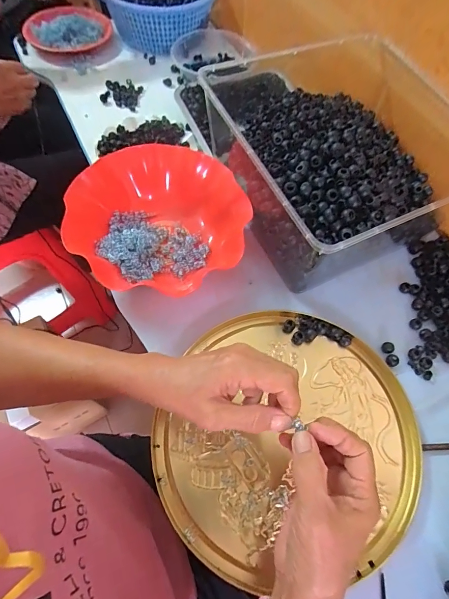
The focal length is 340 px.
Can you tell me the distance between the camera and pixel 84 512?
234 millimetres

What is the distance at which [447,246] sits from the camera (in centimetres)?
50.1

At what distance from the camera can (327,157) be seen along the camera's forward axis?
42.3cm

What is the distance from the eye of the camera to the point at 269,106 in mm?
503

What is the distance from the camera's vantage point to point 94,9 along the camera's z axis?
2.773ft

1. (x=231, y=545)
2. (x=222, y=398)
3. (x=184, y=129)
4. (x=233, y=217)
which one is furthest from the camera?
(x=184, y=129)

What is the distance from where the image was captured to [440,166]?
19.34 inches

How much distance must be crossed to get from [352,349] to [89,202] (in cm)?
39.6

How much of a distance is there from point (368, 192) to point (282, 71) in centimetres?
53.0

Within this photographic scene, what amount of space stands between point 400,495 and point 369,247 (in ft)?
0.928

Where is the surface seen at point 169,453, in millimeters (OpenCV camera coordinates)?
(-60, 170, 365)

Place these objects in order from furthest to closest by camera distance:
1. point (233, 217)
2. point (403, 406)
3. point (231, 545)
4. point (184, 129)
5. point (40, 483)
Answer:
point (184, 129)
point (233, 217)
point (403, 406)
point (231, 545)
point (40, 483)

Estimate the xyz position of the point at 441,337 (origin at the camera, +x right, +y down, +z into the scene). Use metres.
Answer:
(0.288, 0.052, 0.434)

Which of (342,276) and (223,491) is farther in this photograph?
(342,276)

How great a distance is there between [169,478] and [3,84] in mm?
715

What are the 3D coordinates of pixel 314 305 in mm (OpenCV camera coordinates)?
(128, 10, 473)

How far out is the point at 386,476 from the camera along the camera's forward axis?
0.360m

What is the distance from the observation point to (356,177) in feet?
1.321

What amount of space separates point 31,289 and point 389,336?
1221 mm

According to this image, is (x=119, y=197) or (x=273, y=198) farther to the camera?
(x=119, y=197)

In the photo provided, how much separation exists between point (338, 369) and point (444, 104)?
38.7 cm

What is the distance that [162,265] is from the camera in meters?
0.470
